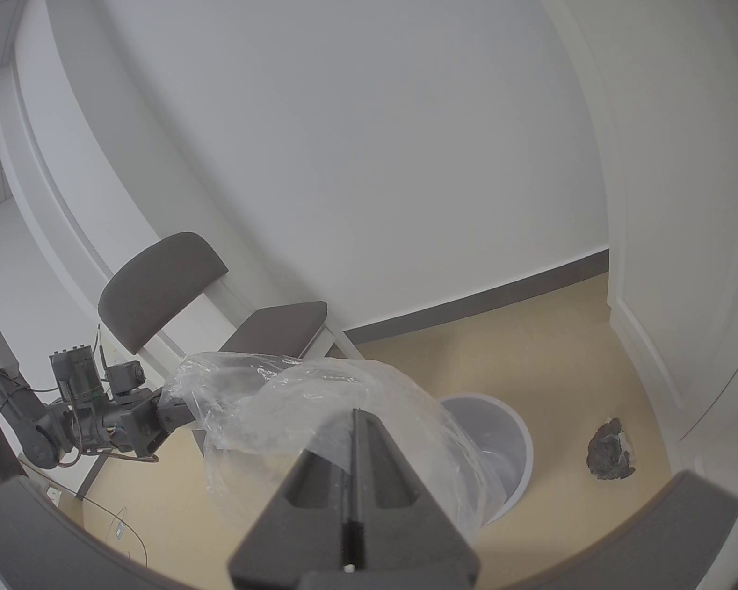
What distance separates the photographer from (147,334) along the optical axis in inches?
19.32

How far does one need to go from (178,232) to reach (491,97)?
98.1 centimetres

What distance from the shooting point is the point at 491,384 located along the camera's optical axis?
62.5 cm

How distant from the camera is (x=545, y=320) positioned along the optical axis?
67.7cm

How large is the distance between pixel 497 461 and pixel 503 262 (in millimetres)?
563

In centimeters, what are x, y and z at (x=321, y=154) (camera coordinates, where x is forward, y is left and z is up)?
(62.2, 13.0, 40.6)

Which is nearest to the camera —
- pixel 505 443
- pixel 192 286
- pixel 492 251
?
pixel 505 443

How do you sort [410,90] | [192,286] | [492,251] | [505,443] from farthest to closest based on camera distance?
[492,251] > [192,286] > [410,90] > [505,443]

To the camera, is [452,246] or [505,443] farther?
[452,246]

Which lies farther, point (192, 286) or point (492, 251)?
point (492, 251)

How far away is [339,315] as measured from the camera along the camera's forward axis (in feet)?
3.30

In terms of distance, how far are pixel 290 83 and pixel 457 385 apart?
0.99 m

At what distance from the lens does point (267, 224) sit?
0.80 metres

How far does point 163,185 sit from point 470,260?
1054 millimetres

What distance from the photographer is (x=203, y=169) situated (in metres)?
0.69

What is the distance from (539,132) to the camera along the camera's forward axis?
1.559 ft

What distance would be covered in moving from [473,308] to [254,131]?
0.95 metres

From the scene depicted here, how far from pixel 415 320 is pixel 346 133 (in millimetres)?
689

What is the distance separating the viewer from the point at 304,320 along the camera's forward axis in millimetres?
508

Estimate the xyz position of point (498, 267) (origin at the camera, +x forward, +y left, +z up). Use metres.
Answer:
(0.734, -0.422, 0.088)

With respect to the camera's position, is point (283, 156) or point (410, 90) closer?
point (410, 90)

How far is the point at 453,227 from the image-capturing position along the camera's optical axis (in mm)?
687

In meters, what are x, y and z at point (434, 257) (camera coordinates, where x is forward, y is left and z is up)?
(0.762, -0.211, 0.120)
